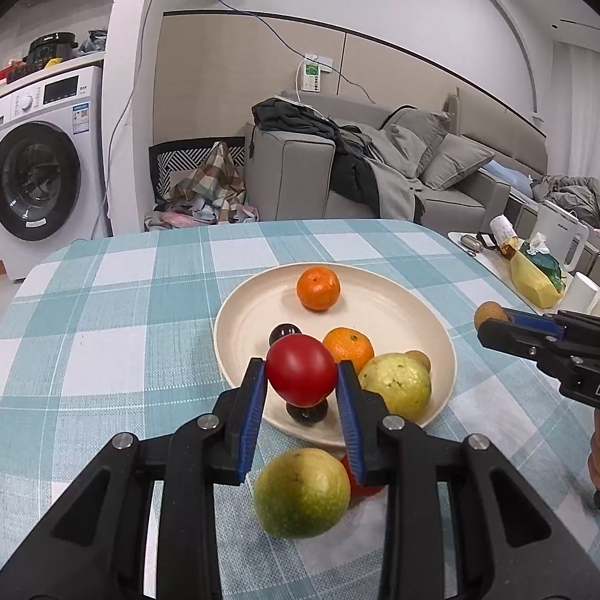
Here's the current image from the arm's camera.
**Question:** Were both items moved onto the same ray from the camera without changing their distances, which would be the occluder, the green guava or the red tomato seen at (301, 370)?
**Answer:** The red tomato

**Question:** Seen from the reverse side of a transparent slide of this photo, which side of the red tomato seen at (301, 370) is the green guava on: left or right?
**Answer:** Left

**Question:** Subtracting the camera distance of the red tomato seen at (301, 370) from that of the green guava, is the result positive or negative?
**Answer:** Positive

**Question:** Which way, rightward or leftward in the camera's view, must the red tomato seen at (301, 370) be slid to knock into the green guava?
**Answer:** Rightward

